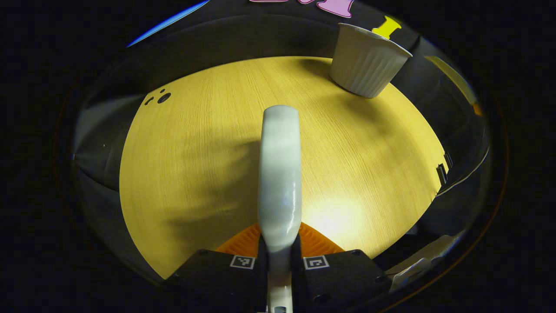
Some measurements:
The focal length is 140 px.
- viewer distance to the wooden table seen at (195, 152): 0.21 metres.
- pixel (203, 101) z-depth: 0.27 metres.
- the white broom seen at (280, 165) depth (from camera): 0.11 metres.
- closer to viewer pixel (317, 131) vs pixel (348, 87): Pixel (317, 131).
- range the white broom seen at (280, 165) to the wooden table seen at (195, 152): 0.18 metres.
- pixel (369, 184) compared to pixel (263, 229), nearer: Pixel (263, 229).
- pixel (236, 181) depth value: 0.20 metres.
